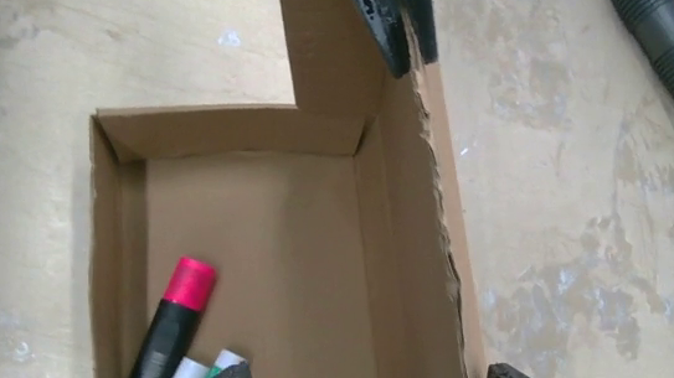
From the camera's view, if the gripper moved a little leftward, would the space between it and the black-and-pink marker at pixel (183, 305) get larger or smaller?
smaller
Would panning the wrist camera slightly left bring the black-and-pink marker at pixel (183, 305) nearer the image centre?
yes
